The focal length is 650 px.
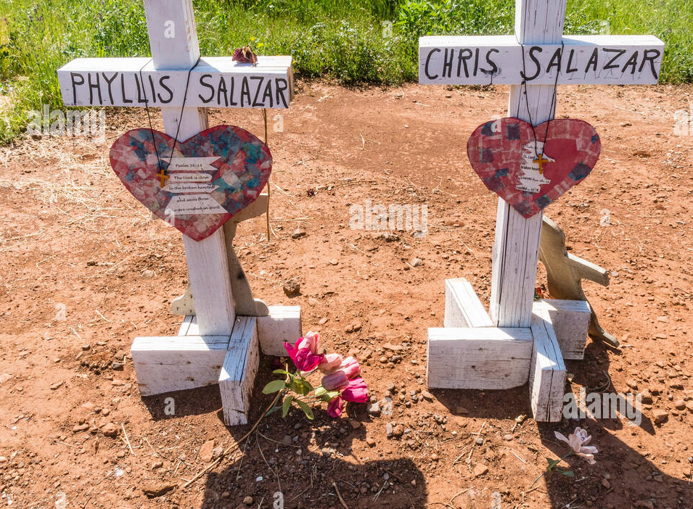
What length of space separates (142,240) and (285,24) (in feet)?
11.6

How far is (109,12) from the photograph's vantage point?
6.03m

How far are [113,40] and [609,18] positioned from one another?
506 cm

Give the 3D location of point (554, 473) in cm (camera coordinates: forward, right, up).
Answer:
(226, 73, -77)

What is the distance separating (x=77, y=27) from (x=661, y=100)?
5297 millimetres

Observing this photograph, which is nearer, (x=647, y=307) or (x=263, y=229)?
(x=647, y=307)

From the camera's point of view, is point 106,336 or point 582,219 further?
point 582,219

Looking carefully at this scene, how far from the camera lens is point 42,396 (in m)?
2.72

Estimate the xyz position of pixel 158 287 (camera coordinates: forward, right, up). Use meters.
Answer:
(3.41, -0.96, -0.17)

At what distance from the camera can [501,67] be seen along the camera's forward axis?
6.97ft

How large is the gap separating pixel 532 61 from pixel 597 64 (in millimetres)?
213

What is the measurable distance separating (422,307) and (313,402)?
0.81 meters

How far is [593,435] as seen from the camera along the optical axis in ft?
7.89

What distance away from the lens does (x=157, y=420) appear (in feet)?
8.44

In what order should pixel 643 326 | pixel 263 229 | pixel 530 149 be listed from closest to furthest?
pixel 530 149 → pixel 643 326 → pixel 263 229

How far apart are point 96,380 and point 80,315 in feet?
1.70

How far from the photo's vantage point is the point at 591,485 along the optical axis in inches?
86.8

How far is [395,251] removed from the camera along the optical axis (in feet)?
11.8

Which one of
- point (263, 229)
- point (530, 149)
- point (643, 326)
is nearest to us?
point (530, 149)

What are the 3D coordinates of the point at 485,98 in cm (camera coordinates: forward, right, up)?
(575, 124, 139)

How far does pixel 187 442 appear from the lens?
97.4 inches

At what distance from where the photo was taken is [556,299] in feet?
8.99

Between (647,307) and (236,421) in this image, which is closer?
(236,421)
